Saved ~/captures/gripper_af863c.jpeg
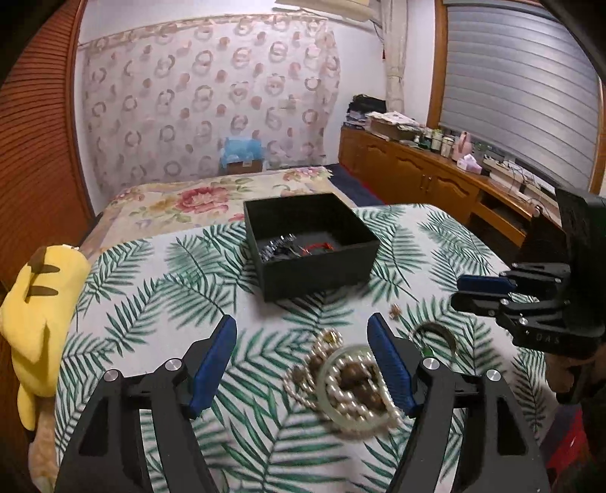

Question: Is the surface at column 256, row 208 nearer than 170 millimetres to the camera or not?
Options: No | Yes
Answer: No

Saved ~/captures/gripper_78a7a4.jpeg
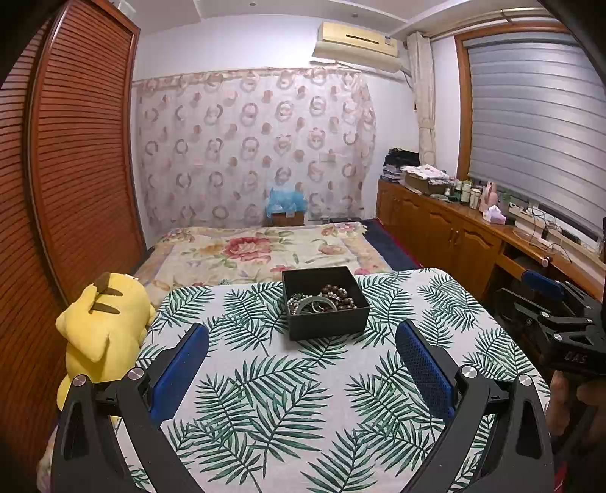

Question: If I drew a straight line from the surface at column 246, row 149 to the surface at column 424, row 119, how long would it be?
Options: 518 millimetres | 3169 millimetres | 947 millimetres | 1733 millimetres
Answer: 1733 millimetres

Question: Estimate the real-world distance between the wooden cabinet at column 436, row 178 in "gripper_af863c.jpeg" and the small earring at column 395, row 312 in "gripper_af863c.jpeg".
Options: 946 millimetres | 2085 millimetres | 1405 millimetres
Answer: 1405 millimetres

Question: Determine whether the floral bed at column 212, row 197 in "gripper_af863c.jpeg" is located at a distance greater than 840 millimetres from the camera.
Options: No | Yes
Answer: Yes

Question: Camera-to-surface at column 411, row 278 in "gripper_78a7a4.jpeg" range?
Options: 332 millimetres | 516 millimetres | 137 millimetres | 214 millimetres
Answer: 516 millimetres

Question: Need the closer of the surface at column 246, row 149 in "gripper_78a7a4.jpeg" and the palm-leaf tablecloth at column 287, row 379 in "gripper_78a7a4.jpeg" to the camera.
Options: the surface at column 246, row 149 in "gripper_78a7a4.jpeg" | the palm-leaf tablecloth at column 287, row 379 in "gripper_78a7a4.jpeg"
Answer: the palm-leaf tablecloth at column 287, row 379 in "gripper_78a7a4.jpeg"

